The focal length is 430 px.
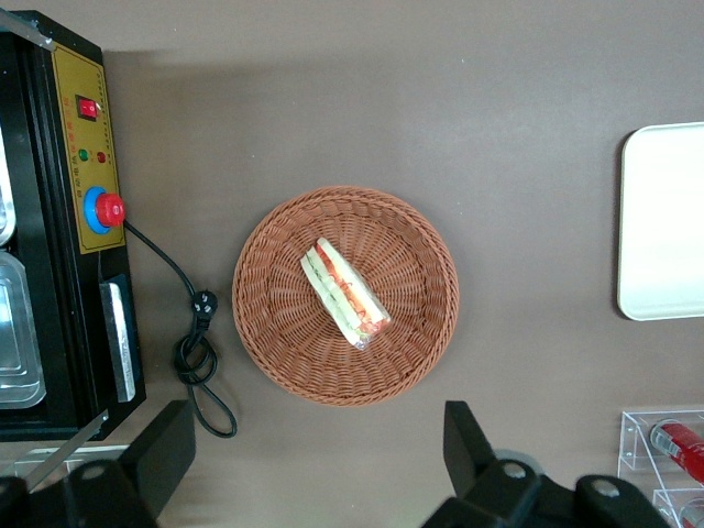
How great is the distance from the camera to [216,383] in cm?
63.2

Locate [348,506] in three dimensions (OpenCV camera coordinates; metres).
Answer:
(-0.011, 0.371, 0.665)

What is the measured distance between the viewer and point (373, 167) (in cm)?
57.4

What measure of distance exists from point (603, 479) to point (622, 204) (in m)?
0.586

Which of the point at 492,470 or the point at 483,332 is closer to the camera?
the point at 492,470

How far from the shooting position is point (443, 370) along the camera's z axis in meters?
0.624

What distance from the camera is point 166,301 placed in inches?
23.98

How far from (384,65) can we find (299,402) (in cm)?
48.5

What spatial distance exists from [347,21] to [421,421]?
565 millimetres

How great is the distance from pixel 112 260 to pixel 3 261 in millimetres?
108

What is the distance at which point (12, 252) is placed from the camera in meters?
0.479

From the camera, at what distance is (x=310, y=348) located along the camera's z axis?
605mm

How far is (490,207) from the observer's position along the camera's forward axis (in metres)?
0.582

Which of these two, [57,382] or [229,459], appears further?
[229,459]

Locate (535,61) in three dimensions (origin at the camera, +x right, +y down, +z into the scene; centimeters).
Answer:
(23.3, -27.0, 54.8)

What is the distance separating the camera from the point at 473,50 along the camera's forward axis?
54.7 cm

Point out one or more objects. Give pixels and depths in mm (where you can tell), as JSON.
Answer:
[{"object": "black cable", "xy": [199, 342]}, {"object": "tray", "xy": [662, 220], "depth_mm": 581}, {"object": "sandwich", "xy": [347, 293], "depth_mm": 503}]

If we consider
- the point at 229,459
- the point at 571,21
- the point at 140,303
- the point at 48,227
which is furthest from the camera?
the point at 229,459
